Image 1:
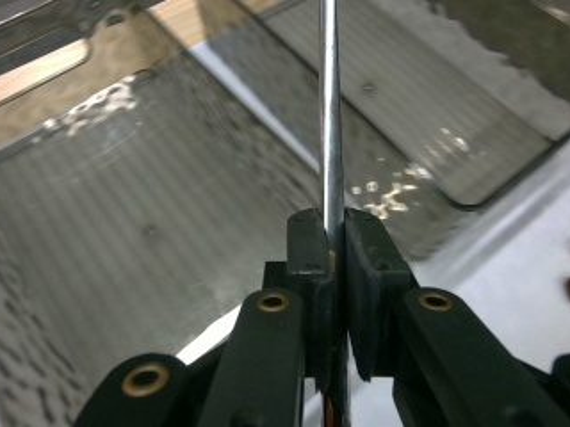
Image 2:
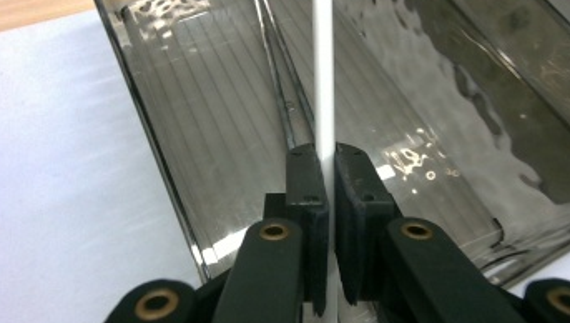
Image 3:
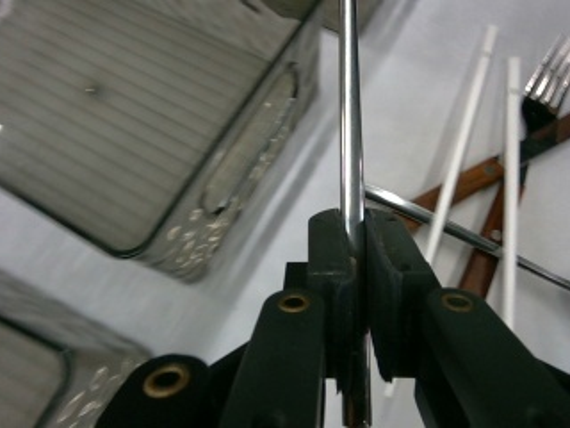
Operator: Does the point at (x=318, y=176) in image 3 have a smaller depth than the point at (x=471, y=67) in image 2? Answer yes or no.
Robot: no
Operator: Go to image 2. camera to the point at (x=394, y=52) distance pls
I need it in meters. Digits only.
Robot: 0.225
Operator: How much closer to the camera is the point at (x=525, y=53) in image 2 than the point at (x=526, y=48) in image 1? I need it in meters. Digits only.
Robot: 0.066
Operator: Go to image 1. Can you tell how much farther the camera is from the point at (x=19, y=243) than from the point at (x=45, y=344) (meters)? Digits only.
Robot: 0.046
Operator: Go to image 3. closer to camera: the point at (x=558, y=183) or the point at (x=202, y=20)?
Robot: point at (x=558, y=183)
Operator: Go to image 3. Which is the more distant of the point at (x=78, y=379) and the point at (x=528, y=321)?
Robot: point at (x=528, y=321)
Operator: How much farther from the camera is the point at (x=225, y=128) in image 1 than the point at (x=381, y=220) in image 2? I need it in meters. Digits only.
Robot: 0.170
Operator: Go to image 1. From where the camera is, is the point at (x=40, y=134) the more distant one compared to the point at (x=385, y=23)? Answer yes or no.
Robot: no
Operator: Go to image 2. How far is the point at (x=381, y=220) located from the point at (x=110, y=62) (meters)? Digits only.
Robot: 0.227
